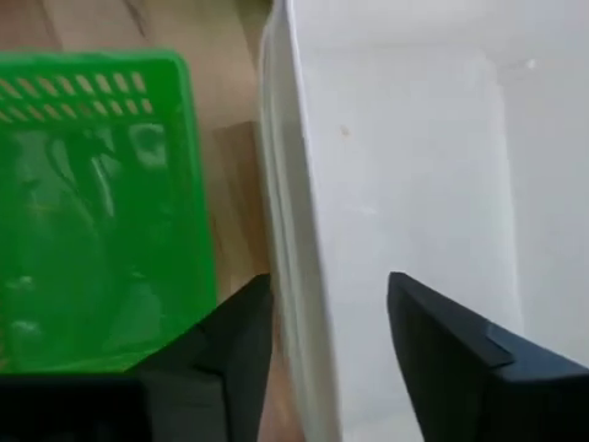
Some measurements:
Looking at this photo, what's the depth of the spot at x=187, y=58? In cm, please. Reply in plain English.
The distance between the lens and the spot at x=187, y=58 is 21.3 centimeters.
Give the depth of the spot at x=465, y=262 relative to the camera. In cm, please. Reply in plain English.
From the viewpoint of this photo, the spot at x=465, y=262 is 24.9 centimeters away.
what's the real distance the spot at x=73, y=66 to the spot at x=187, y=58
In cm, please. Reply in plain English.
A string stretched from the spot at x=73, y=66 to the spot at x=187, y=58 would measure 7.4 centimeters.
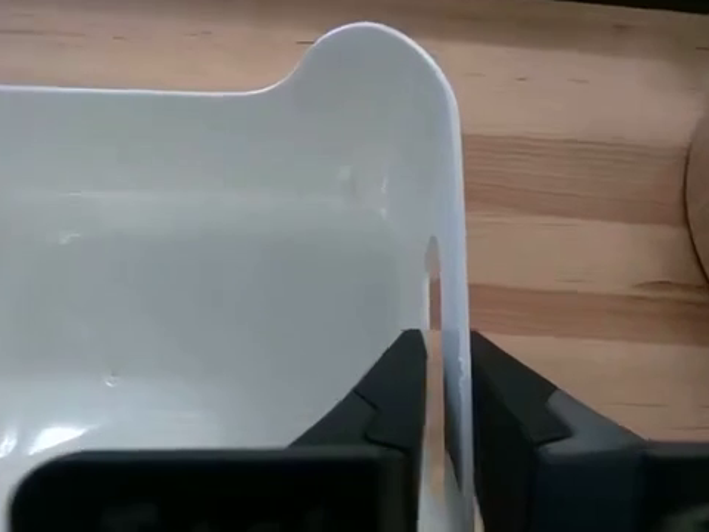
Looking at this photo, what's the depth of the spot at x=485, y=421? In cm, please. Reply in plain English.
The distance between the lens and the spot at x=485, y=421 is 7.8 centimeters.
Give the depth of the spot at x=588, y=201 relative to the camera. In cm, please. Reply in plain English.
From the viewpoint of this photo, the spot at x=588, y=201 is 17.4 centimeters away.
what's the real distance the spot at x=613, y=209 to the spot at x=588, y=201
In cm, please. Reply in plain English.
A string stretched from the spot at x=613, y=209 to the spot at x=588, y=201 would measure 1.0 centimeters.
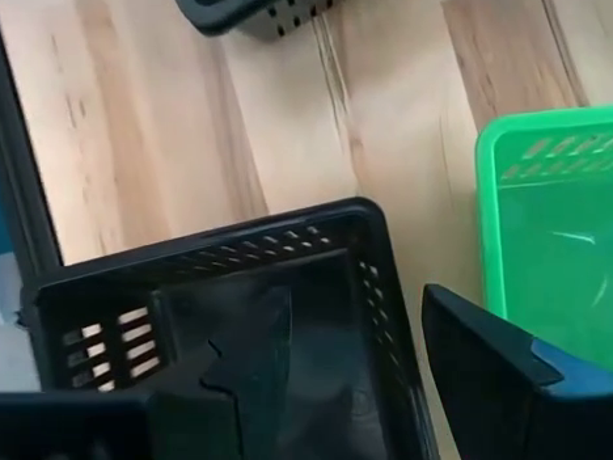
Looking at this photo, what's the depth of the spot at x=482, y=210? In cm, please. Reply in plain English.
The distance between the lens and the spot at x=482, y=210 is 10.9 centimeters.
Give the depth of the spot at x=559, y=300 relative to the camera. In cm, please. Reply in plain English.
From the viewpoint of this photo, the spot at x=559, y=300 is 15.8 centimeters away.
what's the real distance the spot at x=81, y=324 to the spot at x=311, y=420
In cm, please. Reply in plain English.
A string stretched from the spot at x=81, y=324 to the spot at x=311, y=420 would measure 9.5 centimeters.
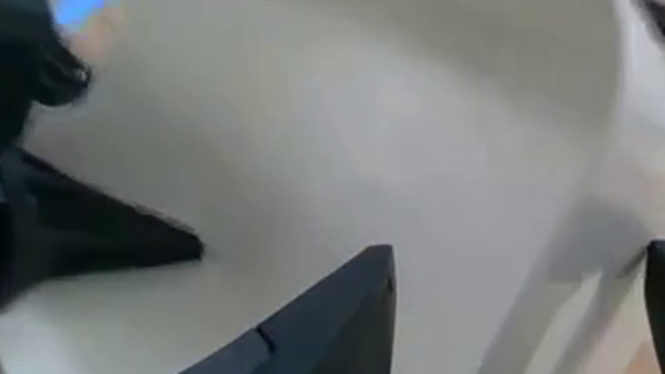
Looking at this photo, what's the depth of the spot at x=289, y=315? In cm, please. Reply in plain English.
The distance between the lens and the spot at x=289, y=315 is 8.0 centimeters.
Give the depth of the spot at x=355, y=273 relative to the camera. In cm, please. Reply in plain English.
From the viewpoint of this photo, the spot at x=355, y=273 is 9.2 centimeters away.
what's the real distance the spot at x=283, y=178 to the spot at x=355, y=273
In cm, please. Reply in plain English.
A string stretched from the spot at x=283, y=178 to the spot at x=355, y=273 would measure 12.5 centimeters.
